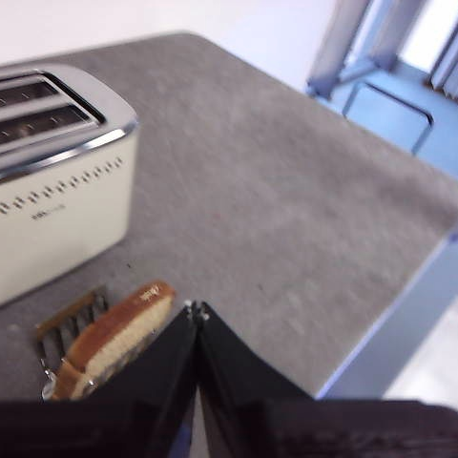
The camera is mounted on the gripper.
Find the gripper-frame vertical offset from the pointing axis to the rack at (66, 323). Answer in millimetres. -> Move the gripper 184 mm down.
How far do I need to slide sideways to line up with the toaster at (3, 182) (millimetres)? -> Roughly 156 mm to the left.
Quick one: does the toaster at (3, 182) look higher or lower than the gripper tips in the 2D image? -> In the 2D image, the toaster at (3, 182) appears higher than the gripper tips.
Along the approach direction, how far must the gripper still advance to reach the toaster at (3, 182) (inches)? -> About 9.2 in.
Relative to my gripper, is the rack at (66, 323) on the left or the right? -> Left, I think.
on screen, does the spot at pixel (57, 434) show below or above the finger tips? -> In the picture, the spot at pixel (57, 434) is below the finger tips.
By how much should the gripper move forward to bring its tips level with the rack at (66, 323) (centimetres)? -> It's 29.2 cm.
